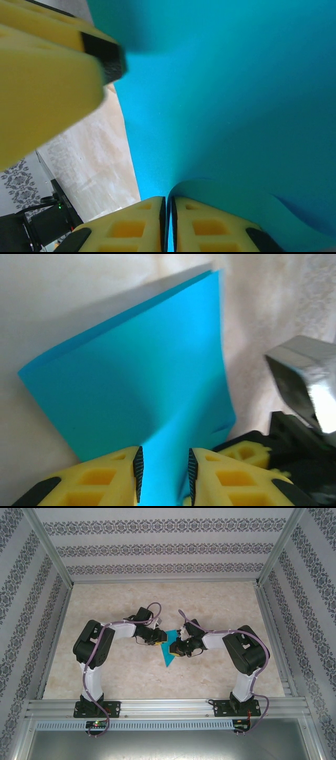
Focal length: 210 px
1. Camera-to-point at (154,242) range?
The point at (154,242) has a depth from the camera of 5.8 cm.
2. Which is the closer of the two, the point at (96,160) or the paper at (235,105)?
Between the point at (96,160) and the paper at (235,105), the one that comes first in depth is the paper at (235,105).
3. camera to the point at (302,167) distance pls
The image puts the point at (302,167) at a depth of 5.0 cm.
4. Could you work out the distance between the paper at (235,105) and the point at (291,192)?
Taking depth into account, the paper at (235,105) and the point at (291,192) are 2.7 cm apart.
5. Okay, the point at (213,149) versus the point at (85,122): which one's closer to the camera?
Between the point at (213,149) and the point at (85,122), the one that comes first in depth is the point at (213,149).
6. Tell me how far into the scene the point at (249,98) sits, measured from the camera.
The distance between the lens and the point at (249,98) is 5.5 cm.
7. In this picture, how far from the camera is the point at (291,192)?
Seen from the camera, the point at (291,192) lies at a depth of 5.4 cm.
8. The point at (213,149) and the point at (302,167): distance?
Taking depth into account, the point at (213,149) and the point at (302,167) are 2.6 cm apart.
